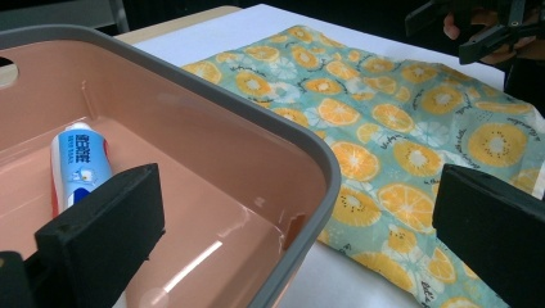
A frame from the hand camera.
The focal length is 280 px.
Input: What's the camera's distance to the bag seen at (386, 121)?
[A] 12.8 inches [B] 22.9 inches
Output: A
Input: Please compute the straight-line distance between the spot at pixel (180, 220) and the tube seen at (77, 157).
[A] 6.7 inches [B] 1.5 inches [C] 0.7 inches [D] 3.1 inches
Output: D
Input: For this image, determine the depth of the spot at pixel (124, 280).
[A] 1.7 inches [B] 7.3 inches [C] 2.7 inches [D] 4.4 inches
Output: C
Input: Is the distance from the camera to the spot at pixel (165, 285) smaller than the distance from the camera to the spot at pixel (180, 220)?
[A] No [B] Yes
Output: B
Input: How far does the camera sit from the tube seen at (77, 157)?
[A] 0.8 inches [B] 1.7 inches [C] 7.2 inches [D] 3.5 inches
Output: C
Input: What's the camera depth reading for the spot at pixel (288, 26)?
[A] 32.7 inches [B] 8.1 inches [C] 20.5 inches [D] 12.9 inches
Output: C
